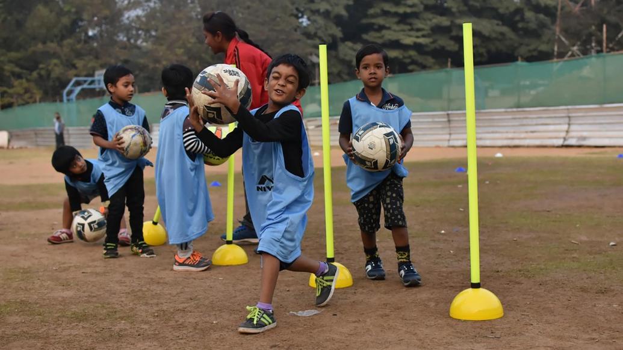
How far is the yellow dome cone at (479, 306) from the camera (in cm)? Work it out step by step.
Endpoints: (449, 307), (503, 307)
Physical span: about 33.8 cm
Apparent span = 503 - 449 = 54 px
Focal length: about 740 px
Distance = focal length * physical span / apparent span = 740 * 33.8 / 54 = 463.2 cm
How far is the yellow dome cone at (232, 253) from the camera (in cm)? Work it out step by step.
Endpoints: (211, 257), (247, 256)
Physical span: about 33.4 cm
Apparent span = sqrt((247 - 211)^2 + (257 - 256)^2) = 36 px
Distance = focal length * physical span / apparent span = 740 * 33.4 / 36 = 686.6 cm
